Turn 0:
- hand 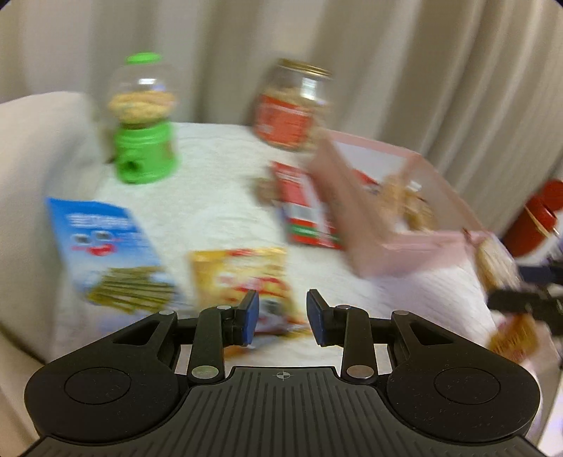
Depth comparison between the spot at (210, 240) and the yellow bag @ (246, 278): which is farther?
the spot at (210, 240)
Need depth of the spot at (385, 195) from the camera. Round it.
33 cm
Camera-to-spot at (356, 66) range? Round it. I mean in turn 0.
40 cm
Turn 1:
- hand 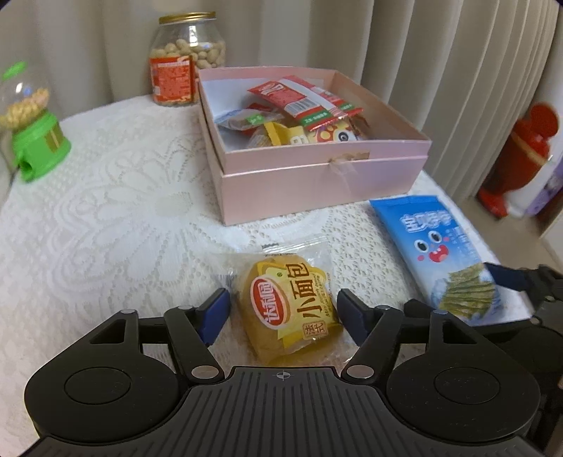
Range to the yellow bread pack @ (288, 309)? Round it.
12 cm
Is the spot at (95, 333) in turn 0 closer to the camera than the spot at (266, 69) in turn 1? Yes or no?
yes
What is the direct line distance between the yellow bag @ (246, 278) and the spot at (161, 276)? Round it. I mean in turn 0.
7 cm
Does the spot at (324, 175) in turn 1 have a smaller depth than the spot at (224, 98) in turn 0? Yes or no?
yes
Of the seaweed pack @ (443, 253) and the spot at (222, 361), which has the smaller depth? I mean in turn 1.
the spot at (222, 361)
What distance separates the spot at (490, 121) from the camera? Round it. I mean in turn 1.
71 cm
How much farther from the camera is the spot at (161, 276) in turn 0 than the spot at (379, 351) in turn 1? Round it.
12 cm
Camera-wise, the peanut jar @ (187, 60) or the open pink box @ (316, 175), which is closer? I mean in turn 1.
the open pink box
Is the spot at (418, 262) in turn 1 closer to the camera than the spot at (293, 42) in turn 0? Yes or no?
yes
